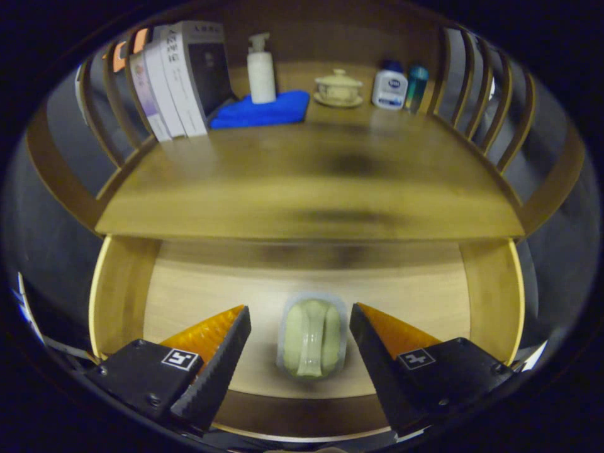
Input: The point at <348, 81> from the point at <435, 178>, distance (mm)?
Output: 227 mm
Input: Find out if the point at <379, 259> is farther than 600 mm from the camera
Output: No
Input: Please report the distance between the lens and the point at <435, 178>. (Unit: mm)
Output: 176 mm
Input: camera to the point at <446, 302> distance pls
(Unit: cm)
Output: 19.6 cm
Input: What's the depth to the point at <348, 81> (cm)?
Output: 23.4 cm
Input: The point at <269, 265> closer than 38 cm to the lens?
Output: Yes
